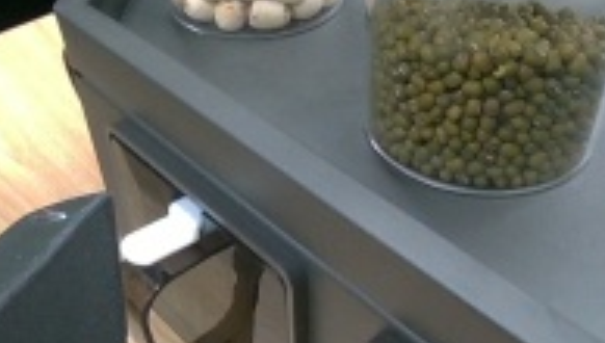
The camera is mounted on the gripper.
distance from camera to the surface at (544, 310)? 11.3 cm
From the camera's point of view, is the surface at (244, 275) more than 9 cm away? yes
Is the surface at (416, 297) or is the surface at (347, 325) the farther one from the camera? the surface at (347, 325)
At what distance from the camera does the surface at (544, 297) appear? 14.1 cm
